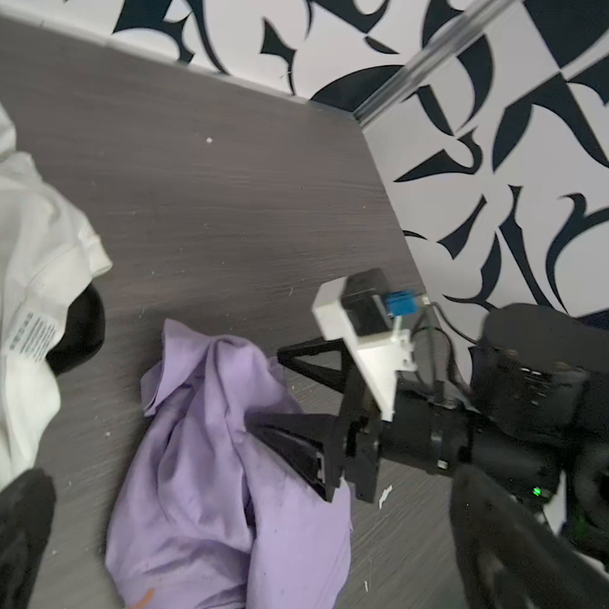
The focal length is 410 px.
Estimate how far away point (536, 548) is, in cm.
7.4
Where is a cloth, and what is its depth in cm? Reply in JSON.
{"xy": [224, 537], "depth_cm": 28.6}
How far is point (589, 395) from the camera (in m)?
0.21
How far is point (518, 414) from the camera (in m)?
0.23
